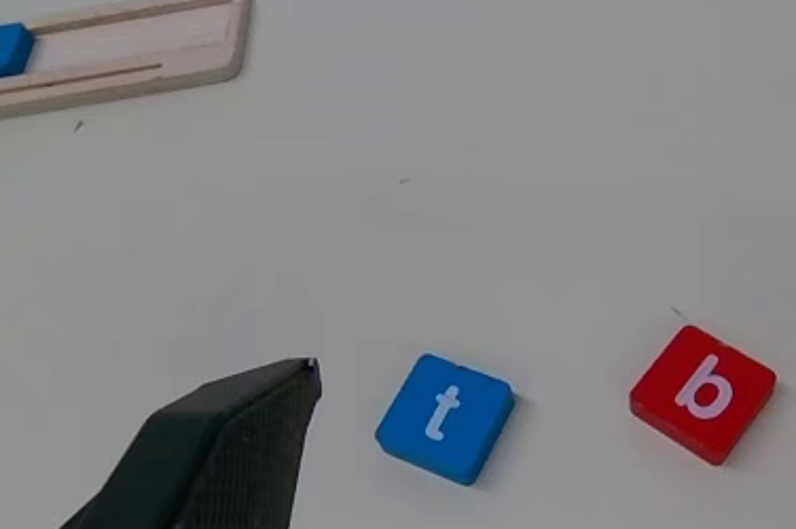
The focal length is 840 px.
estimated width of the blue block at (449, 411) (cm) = 3.2
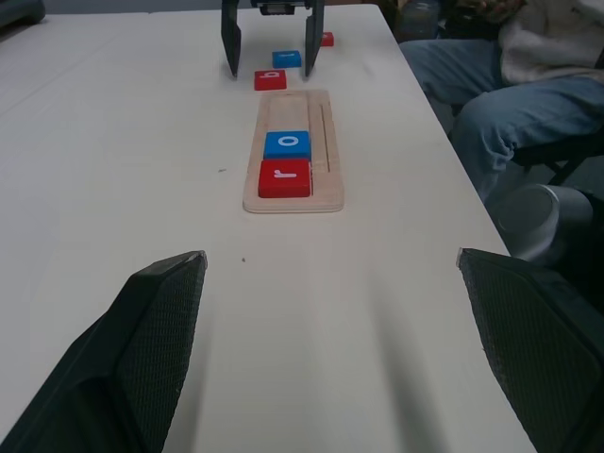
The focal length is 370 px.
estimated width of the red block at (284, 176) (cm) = 3.1
